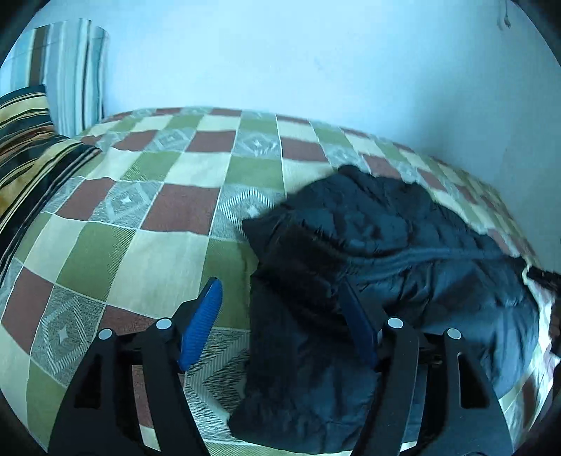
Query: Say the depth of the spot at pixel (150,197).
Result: 278mm.
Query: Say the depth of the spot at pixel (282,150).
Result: 437mm.
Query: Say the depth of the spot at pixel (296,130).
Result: 531mm.
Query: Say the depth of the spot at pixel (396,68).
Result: 503mm.
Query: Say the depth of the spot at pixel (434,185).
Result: 496mm.
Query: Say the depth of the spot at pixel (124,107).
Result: 561mm.
